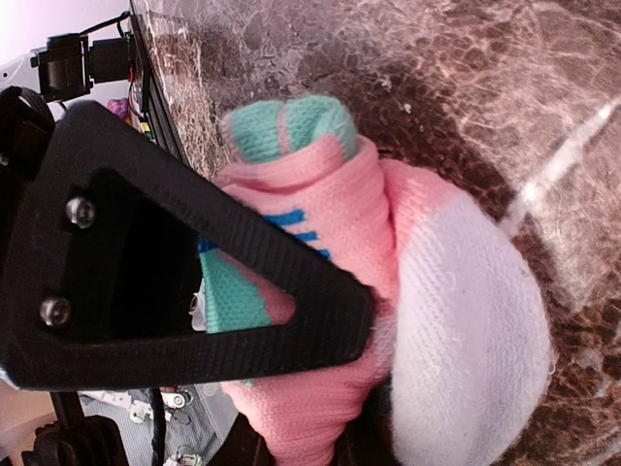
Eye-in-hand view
Give me the range from the camera to the spot at 230,207. I need it in cm.

6.1

Say how far the spot at 96,64 is from the spot at 416,217. I need it in cm.

45.2

If you measured from the camera, would the spot at 416,217 or the spot at 245,73 be closer?

spot at 416,217

distance from camera to the spot at 96,64 (cm)?

33.5

does the spot at 99,66 sit closer to the lens than the spot at 205,108 does

No.

Please determine how far apart the spot at 245,73 and the spot at 99,66 are. I need it in cm.

34.5

What's the distance from my viewpoint to the spot at 146,65 (cm)?

32.3

